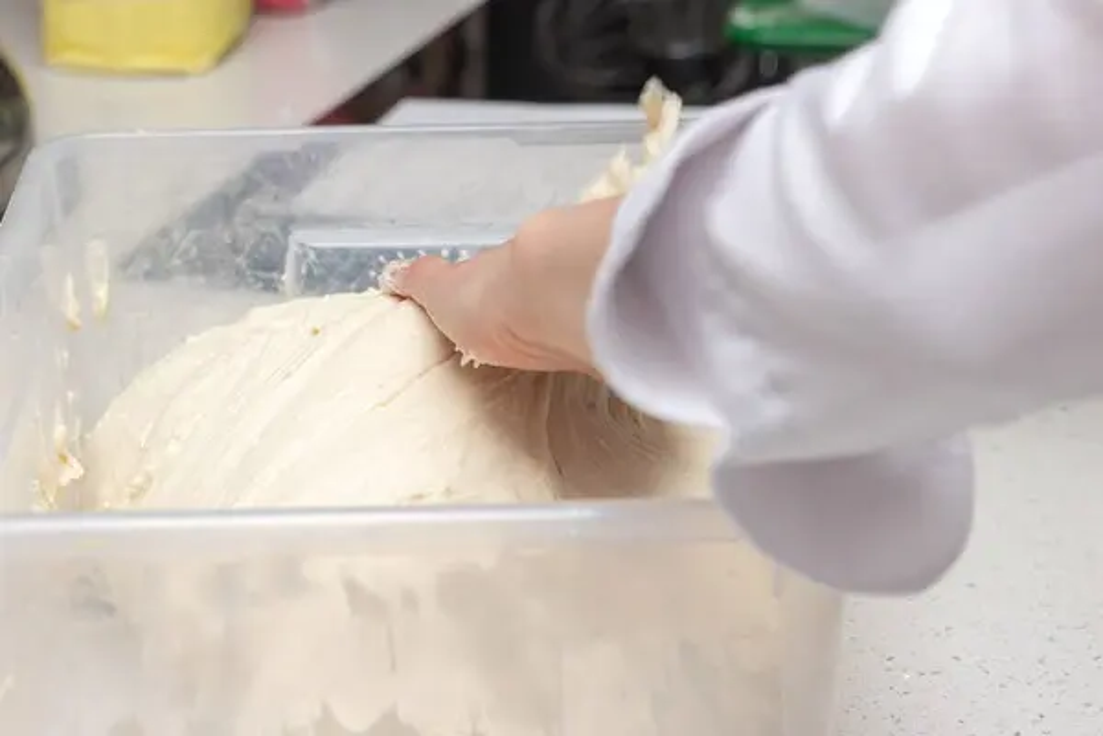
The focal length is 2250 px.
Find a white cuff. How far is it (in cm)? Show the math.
Location: (736, 398)
Endpoints: (622, 207), (909, 589)
Span in the image = sqrt((909 - 622)**2 + (589 - 207)**2) = 478 px
Actual span ~ 17.7 cm
Depth = focal length * actual span / span in the image = 2250 * 17.7 / 478 = 83.3 cm
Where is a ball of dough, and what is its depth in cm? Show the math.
Location: (368, 420)
Endpoints: (109, 409), (705, 442)
Span in the image = sqrt((705 - 109)**2 + (442 - 409)**2) = 597 px
Actual span ~ 29.5 cm
Depth = focal length * actual span / span in the image = 2250 * 29.5 / 597 = 111.2 cm
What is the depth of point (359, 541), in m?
0.91
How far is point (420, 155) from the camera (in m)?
1.33
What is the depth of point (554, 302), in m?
0.94
